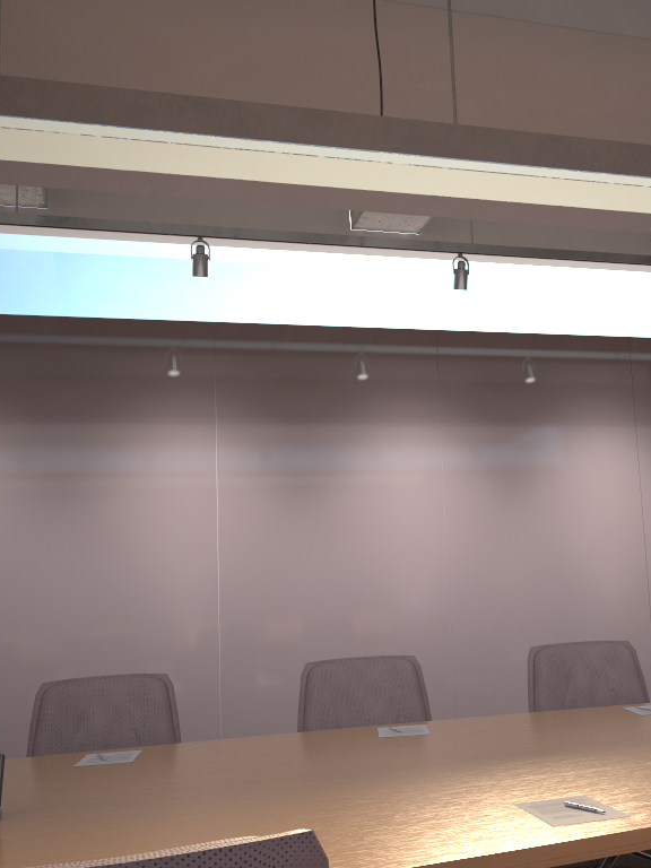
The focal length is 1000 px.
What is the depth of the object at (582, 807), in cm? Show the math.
Endpoints: (564, 802), (606, 811)
Actual size ≈ 9.0 cm
Size in pixels = sqrt((606 - 564)^2 + (811 - 802)^2) = 43 px
Distance = focal length * actual size / size in pixels = 1000 * 9.0 / 43 = 209.3 cm
